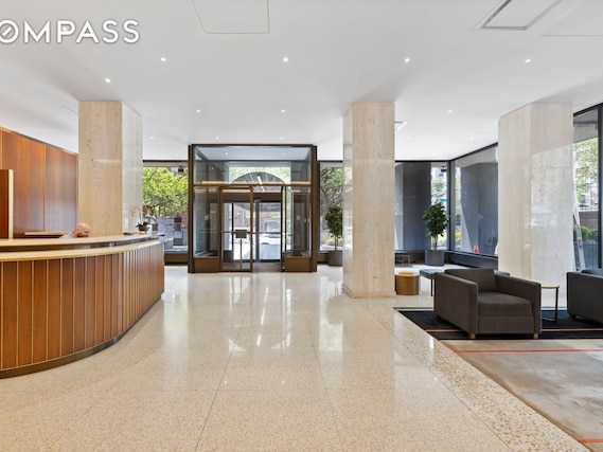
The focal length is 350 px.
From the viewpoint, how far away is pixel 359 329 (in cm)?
491

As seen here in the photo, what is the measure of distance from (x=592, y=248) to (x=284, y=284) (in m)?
6.54

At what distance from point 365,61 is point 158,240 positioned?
471 cm

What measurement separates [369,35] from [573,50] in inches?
117

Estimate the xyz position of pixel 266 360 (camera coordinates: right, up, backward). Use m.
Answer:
(-0.38, -1.45, -3.78)

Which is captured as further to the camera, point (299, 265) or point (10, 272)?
point (299, 265)

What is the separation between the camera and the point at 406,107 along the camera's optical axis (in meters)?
7.33

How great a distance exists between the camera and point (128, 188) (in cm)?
702

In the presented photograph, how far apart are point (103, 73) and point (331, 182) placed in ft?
29.5

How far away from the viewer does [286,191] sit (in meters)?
10.9

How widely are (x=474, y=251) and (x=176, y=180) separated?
10858 millimetres

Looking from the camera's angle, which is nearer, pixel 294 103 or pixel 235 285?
pixel 294 103

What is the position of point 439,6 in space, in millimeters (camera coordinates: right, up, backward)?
(1553, 2482, -4041)

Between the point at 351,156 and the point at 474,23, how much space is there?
3217mm

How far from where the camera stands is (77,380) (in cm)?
322

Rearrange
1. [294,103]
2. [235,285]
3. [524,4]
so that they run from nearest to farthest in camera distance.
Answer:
[524,4] < [294,103] < [235,285]

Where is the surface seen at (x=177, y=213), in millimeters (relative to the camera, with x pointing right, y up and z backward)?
(-4635, 477, -12948)

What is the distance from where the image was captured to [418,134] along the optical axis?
9.56m

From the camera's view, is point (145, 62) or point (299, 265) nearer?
point (145, 62)

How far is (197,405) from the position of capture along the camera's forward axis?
9.17 ft

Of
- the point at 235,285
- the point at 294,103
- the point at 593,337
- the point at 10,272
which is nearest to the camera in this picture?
the point at 10,272

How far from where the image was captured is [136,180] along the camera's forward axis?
293 inches

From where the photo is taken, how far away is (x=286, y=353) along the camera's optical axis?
13.2 feet
